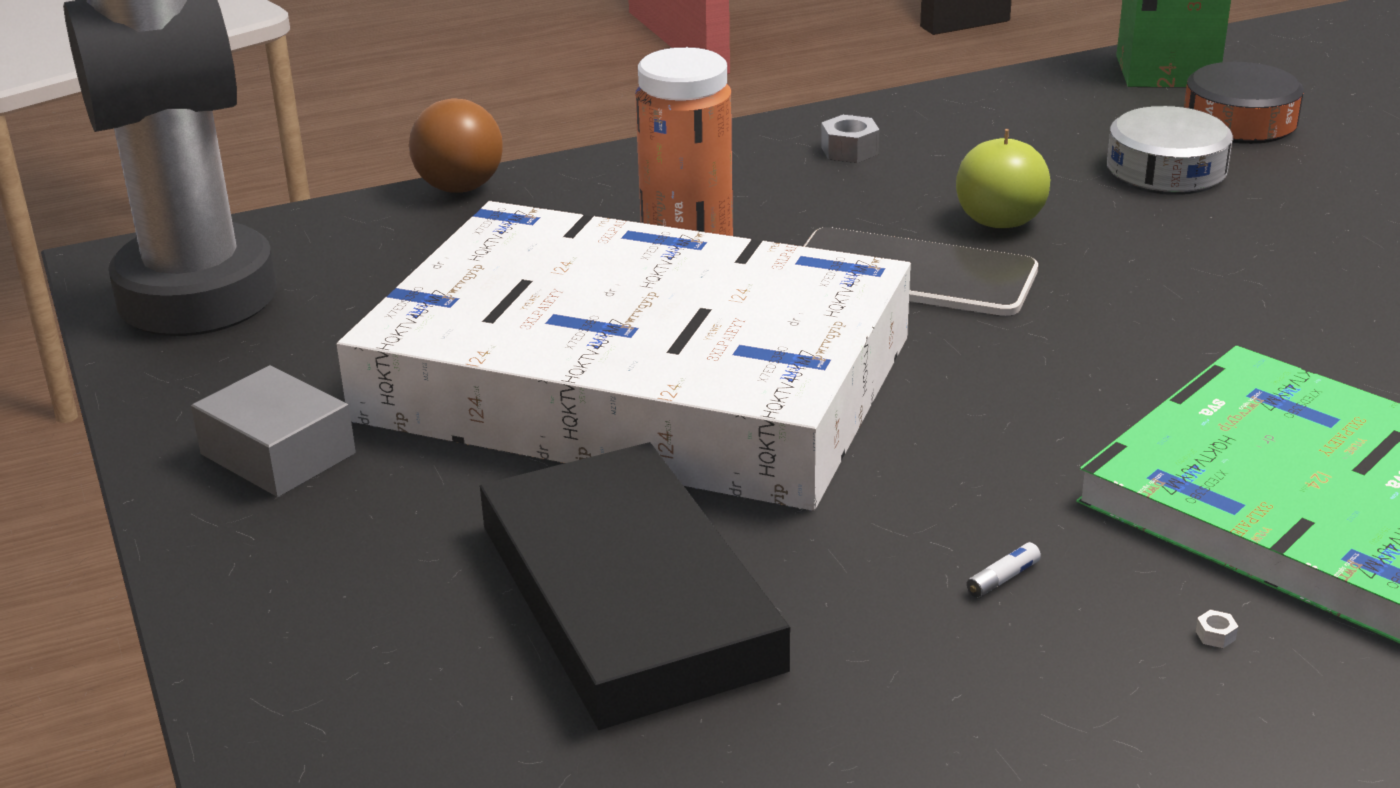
**Question:** From the viewpoint of this shot, is the spot at pixel 642,65 under 2000 mm away?
**Answer:** Yes

**Question:** What's the camera depth reading for the box located at 634,348? Answer in a sentence.
**Answer:** The box located at 634,348 sits about 972 mm away.

**Question:** What's the camera's distance to the spot at pixel 65,228? Answer in a sentence.
**Answer:** The camera is 2827 mm from the spot at pixel 65,228.

